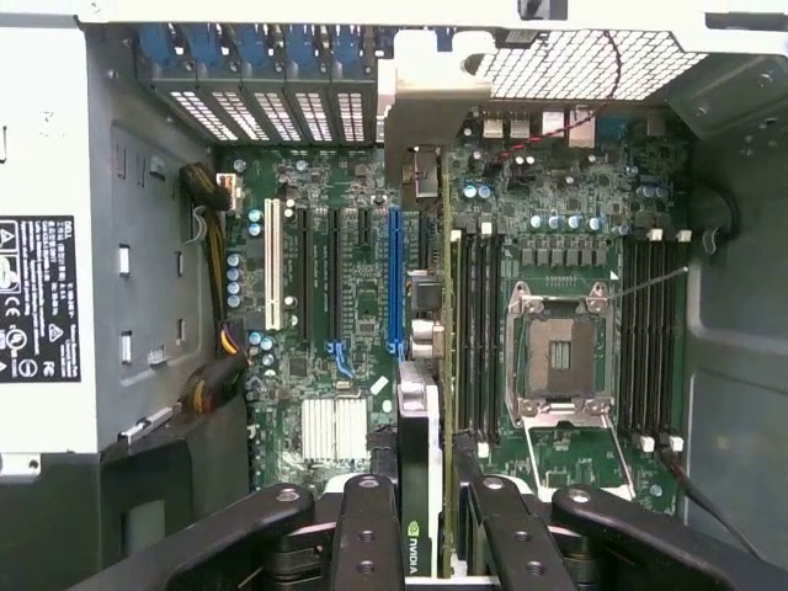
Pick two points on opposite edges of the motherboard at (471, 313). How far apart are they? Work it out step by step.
True size ≈ 31.5 cm
Endpoints: (229, 311), (681, 315)
Size in the image = √((681 - 229)² + (315 - 311)²) = 452 px
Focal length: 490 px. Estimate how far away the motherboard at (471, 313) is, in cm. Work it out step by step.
Depth = focal length × true size / size in the image = 490 × 31.5 / 452 = 34.1 cm
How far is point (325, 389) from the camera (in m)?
0.334
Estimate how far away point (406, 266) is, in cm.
33.0
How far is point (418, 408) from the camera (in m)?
0.132
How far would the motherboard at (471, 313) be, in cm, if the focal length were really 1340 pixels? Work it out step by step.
Depth = focal length × true size / size in the image = 1340 × 31.5 / 452 = 93.4 cm
